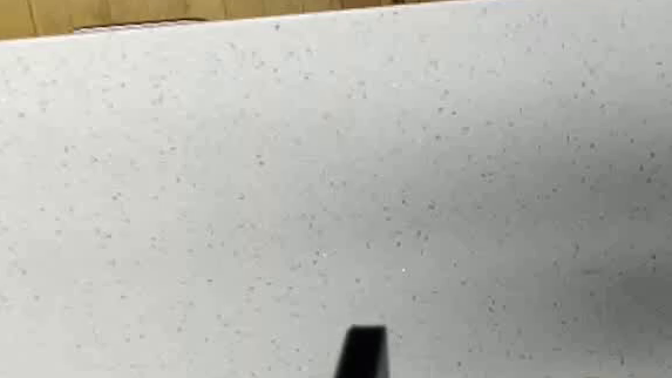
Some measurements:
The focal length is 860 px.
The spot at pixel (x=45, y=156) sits five hundred thirteen millimetres from the camera.
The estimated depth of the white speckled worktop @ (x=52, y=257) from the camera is five hundred twenty-seven millimetres.
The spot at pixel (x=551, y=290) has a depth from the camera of four hundred ninety-three millimetres.
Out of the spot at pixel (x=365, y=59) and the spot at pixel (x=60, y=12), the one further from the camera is the spot at pixel (x=60, y=12).
